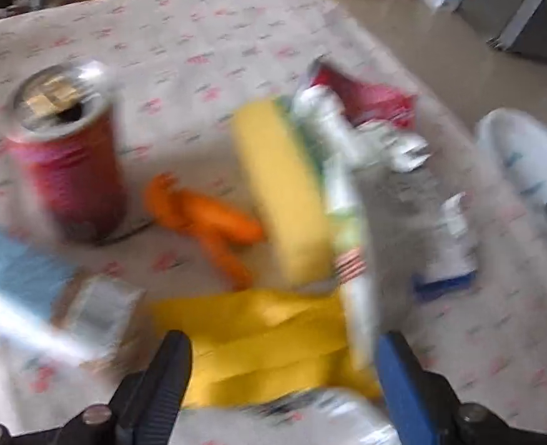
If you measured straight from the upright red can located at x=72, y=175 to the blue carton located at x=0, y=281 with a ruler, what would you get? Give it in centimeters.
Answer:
roughly 5.3cm
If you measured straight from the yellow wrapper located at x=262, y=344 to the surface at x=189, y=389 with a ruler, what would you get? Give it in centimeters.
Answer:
roughly 3.9cm
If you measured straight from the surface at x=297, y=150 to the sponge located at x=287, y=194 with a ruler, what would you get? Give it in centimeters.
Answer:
roughly 2.1cm
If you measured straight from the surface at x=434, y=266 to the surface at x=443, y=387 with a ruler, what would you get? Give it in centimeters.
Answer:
roughly 13.5cm
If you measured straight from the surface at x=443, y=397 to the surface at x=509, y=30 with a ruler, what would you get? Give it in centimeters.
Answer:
roughly 176.8cm
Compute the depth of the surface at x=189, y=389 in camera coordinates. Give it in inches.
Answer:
roughly 6.1in
